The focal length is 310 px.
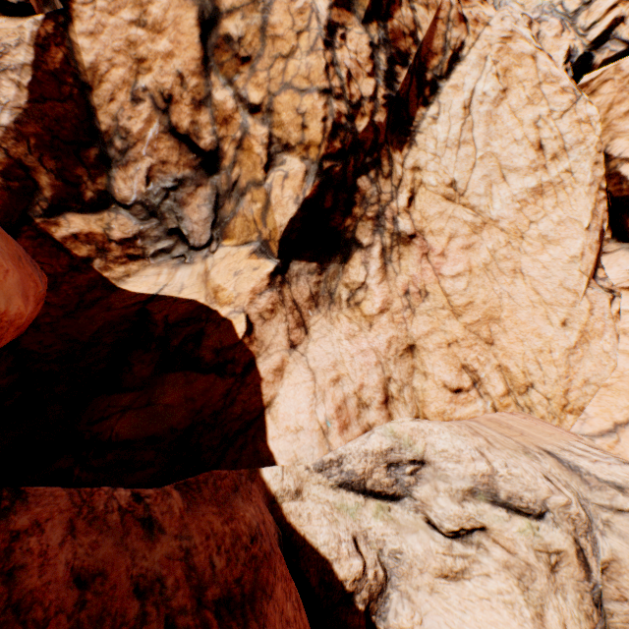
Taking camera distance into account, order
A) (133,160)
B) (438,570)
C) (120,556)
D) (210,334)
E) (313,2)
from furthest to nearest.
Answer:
(133,160) → (313,2) → (210,334) → (438,570) → (120,556)

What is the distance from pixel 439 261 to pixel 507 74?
9408 millimetres

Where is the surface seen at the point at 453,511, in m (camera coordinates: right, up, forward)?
(2.93, -4.15, 6.63)

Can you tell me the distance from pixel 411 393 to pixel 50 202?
1392cm

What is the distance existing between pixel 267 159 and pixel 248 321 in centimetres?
590

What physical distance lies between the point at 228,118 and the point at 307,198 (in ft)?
13.6

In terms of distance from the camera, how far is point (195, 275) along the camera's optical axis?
12.0 metres

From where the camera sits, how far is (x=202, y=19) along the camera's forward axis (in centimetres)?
1091

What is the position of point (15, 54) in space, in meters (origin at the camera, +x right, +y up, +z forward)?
(-10.01, 8.69, 10.52)

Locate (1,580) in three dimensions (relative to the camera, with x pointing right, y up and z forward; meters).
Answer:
(-3.17, -2.70, 3.19)

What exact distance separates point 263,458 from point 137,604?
14.4ft

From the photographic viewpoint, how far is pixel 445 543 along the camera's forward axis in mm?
6691

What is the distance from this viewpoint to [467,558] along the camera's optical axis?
6504 millimetres

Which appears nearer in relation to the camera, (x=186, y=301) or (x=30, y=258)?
(x=30, y=258)

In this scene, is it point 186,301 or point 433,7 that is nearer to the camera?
point 186,301

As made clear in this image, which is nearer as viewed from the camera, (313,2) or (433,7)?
(313,2)

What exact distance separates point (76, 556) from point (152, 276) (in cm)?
993

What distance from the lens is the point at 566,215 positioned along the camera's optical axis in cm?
1340

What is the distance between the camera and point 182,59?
11328 mm

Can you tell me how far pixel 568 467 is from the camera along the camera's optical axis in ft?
24.0

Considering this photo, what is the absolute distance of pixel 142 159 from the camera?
12.4 meters

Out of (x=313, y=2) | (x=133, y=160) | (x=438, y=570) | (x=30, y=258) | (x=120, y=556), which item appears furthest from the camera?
(x=133, y=160)

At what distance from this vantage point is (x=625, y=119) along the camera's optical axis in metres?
15.0
